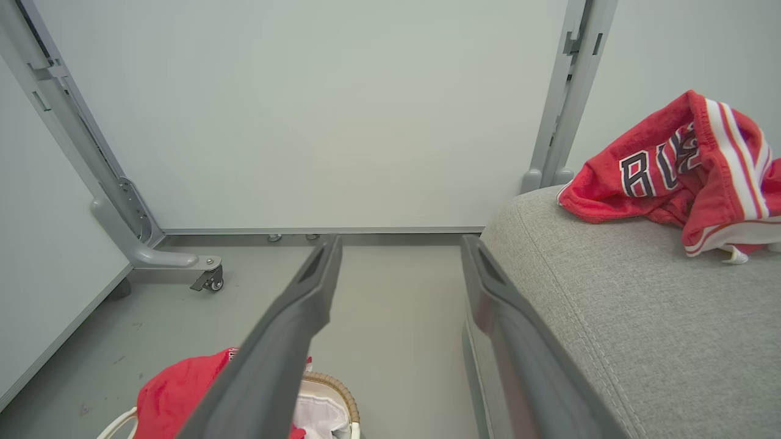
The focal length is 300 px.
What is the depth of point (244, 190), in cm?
72.2
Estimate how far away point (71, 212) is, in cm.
55.1
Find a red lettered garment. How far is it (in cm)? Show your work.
Position in the image: (687, 172)
Opposite edges: (667, 222), (709, 99)
Apparent size = √((709 − 667)² + (222 − 99)²) = 130 px
Actual size ≈ 11.4 cm
Depth = focal length × actual size / apparent size = 300 × 11.4 / 130 = 26.3 cm
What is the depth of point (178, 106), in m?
0.607
